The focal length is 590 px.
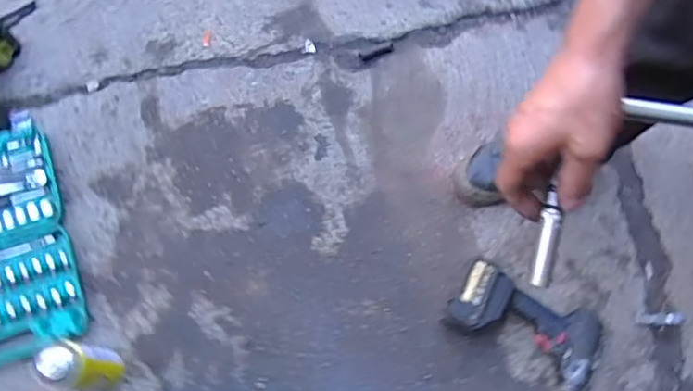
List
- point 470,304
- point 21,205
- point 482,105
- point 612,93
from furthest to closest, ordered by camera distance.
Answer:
point 482,105, point 21,205, point 470,304, point 612,93

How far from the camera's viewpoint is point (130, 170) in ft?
3.537

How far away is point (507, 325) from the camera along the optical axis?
979 millimetres

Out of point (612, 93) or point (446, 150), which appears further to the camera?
point (446, 150)

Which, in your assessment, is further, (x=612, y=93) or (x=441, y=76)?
(x=441, y=76)

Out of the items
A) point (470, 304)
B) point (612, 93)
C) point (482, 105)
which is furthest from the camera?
point (482, 105)

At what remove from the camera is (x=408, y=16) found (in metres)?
1.195

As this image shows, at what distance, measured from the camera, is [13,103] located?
3.730 ft

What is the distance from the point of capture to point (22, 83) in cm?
115.7

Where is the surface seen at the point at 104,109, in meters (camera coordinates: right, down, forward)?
(-0.444, -0.156, 1.112)

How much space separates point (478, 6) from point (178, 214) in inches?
28.24

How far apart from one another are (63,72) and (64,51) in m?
0.049

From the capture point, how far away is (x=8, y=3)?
1215 mm

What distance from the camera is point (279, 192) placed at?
1.067 m

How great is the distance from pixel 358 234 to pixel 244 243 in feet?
0.654

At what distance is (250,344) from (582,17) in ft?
2.483

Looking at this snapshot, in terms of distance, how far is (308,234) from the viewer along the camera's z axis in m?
1.039

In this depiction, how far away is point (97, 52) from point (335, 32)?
460 millimetres

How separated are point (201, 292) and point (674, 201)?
34.09 inches

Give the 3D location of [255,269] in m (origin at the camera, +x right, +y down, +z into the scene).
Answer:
(-0.156, 0.128, 1.019)

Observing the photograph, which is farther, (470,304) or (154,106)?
(154,106)

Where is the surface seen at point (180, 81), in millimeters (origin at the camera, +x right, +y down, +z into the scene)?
(-315, -217, 1147)

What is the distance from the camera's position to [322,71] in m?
1.148
